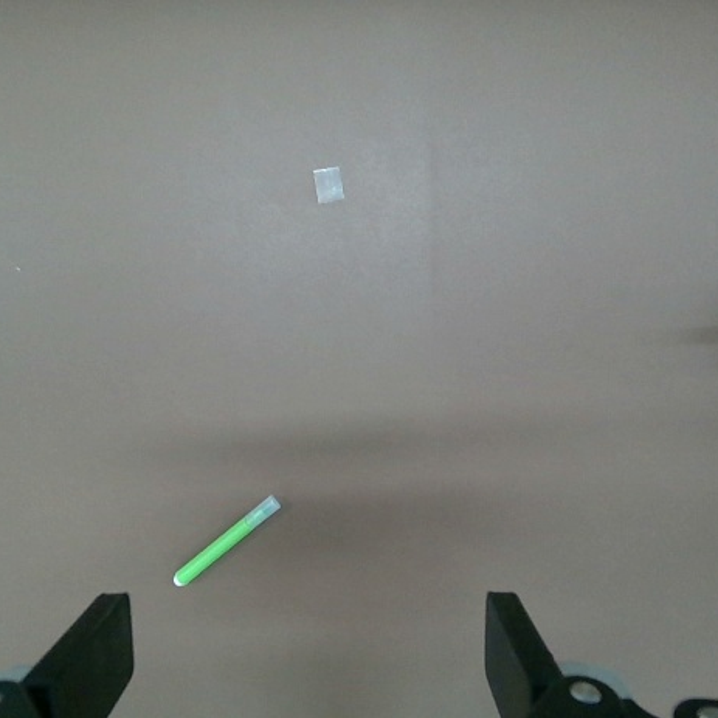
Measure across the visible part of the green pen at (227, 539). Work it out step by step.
Real size ≈ 13.6 cm
Edge pixels: (174, 583), (276, 500)
Apparent size = √((276 − 174)² + (583 − 500)²) = 132 px
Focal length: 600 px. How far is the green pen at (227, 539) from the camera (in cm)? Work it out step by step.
Depth = focal length × real size ÷ apparent size = 600 × 13.6 ÷ 132 = 61.8 cm
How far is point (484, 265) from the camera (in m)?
0.55
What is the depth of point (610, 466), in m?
0.58
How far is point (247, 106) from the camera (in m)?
0.54
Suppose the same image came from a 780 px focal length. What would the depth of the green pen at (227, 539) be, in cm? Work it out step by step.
Depth = focal length × real size ÷ apparent size = 780 × 13.6 ÷ 132 = 80.4 cm
